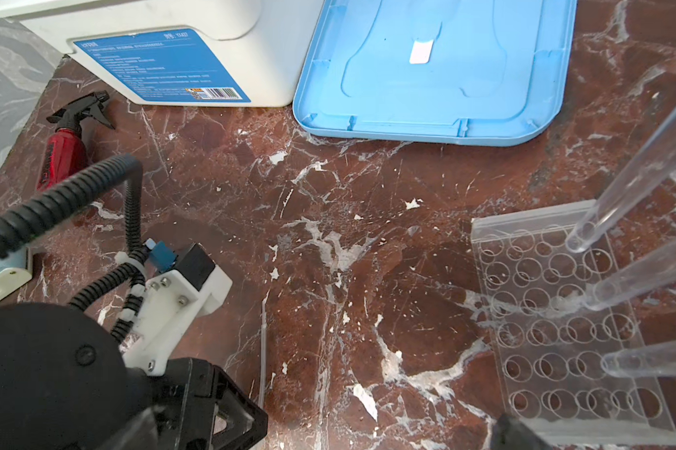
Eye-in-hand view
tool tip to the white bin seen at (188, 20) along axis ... 26.1 cm
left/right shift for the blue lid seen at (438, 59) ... right by 12.3 cm
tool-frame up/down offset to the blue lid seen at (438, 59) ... up by 8.7 cm
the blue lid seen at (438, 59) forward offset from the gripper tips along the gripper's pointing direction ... 30.6 cm
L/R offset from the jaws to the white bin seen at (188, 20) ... left by 10.4 cm
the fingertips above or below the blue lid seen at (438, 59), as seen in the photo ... below
